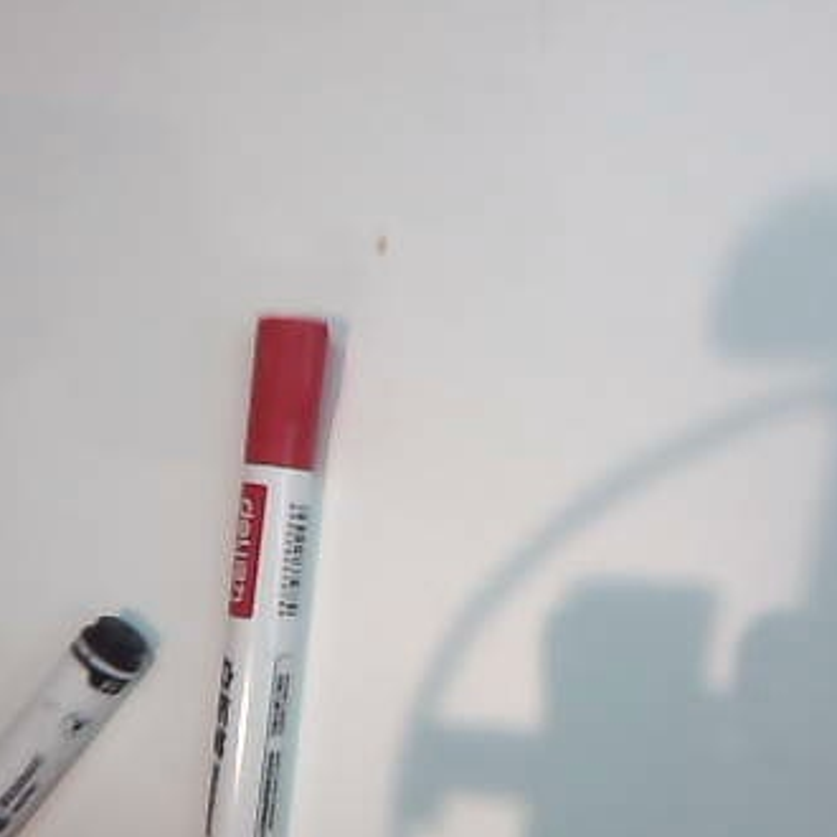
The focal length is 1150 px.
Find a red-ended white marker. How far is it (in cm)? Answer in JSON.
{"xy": [270, 587], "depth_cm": 24.3}
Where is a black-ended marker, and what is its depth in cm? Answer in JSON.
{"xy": [105, 660], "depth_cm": 25.4}
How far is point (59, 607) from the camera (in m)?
0.272
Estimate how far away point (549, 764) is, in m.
0.239
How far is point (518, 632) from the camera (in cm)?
24.0
